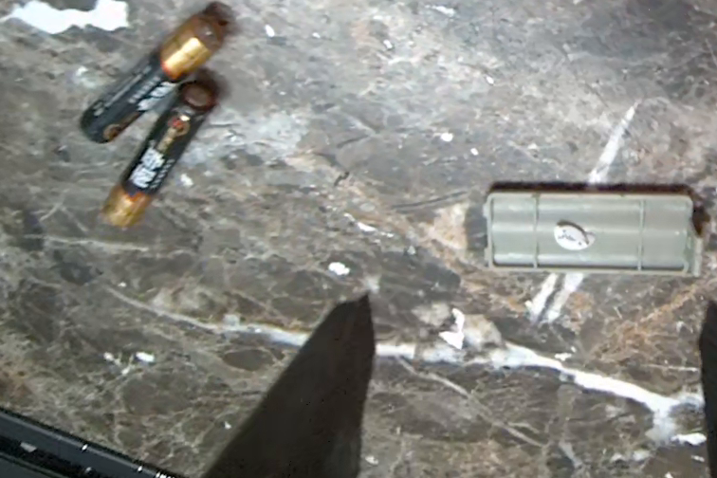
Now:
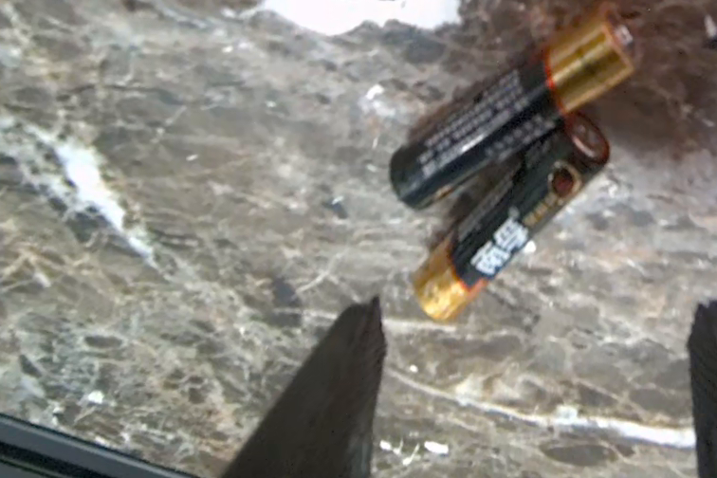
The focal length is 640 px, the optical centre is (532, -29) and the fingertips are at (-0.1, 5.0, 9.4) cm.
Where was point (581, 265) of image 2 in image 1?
[222, 196]
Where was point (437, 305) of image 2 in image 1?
[116, 215]
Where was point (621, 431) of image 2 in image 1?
[271, 336]
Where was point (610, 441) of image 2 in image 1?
[265, 346]
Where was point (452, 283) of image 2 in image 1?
[123, 197]
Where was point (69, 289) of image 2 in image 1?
out of view
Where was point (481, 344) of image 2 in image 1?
[166, 262]
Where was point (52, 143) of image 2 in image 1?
out of view
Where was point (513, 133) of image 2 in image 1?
[152, 92]
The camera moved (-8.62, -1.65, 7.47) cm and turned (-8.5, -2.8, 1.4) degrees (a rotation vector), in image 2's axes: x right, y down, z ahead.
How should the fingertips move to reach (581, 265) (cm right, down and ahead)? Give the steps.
Same point in image 1: (222, 196)
Lens distortion: small
With the camera's turn undone = (222, 196) rotated by (8.5, 2.8, -1.4) degrees = (275, 97)
Parallax in x = 275 − 581 = -306 px
Pixels from centre = 275 − 532 = -257 px
Depth = (focal length × move right − pixels from centre × move ahead) ÷ parallax = (640 × (-8.62) − (-257) × 7.47) ÷ (-306) = (-5516.8 − (-1919.79)) ÷ (-306) = -3597.01 ÷ (-306) = 11.8 cm
Right of the camera ≈ 0.9 cm
Down from the camera ≈ 5.1 cm
From the fingertips = (right, down, depth) − fingertips = (0.9, 5.1, 11.8) − (-0.1, 5.0, 9.4) = (1.0, 0.1, 2.4) cm
Would closing now pinch that exact spot? no
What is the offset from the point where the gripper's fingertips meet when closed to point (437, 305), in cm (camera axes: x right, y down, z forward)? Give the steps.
Same point in image 1: (116, 215)
Lens distortion: small
With the camera's turn undone = (116, 215) rotated by (8.5, 2.8, -1.4) degrees = (180, 115)
Parallax in x = 180 − 437 = -257 px
Pixels from centre = 180 − 532 = -352 px
Depth = (focal length × move right − pixels from centre × move ahead) ÷ parallax = (640 × (-8.62) − (-352) × 7.47) ÷ (-257) = (-5516.8 − (-2629.44)) ÷ (-257) = -2887.36 ÷ (-257) = 11.2 cm
Right of the camera ≈ -1.7 cm
Down from the camera ≈ 5.5 cm
From the fingertips = (right, down, depth) − fingertips = (-1.7, 5.5, 11.2) − (-0.1, 5.0, 9.4) = (-1.6, 0.5, 1.8) cm
Would closing now pinch that exact spot? maybe
